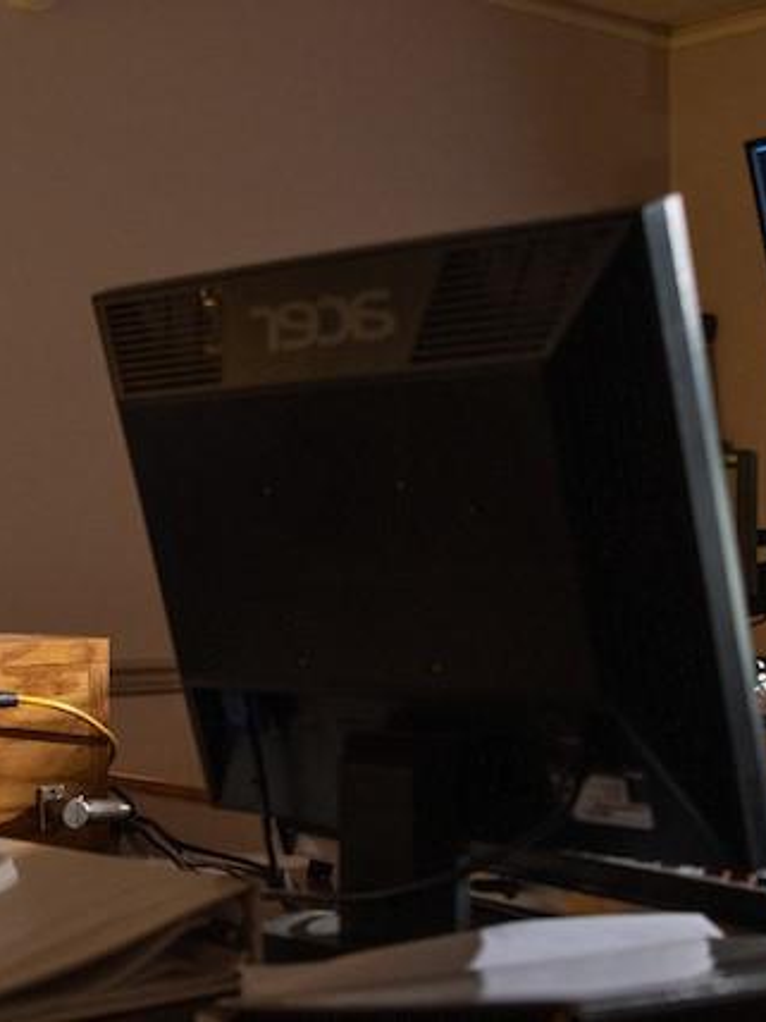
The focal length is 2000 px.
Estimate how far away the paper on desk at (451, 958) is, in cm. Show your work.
Edge pixels: (244, 973), (710, 949)
True span ≈ 19.4 cm
Span in the image = sqrt((710 - 244)^2 + (973 - 949)^2) = 467 px
Distance from the camera = focal length * true span / span in the image = 2000 * 19.4 / 467 = 83.1 cm
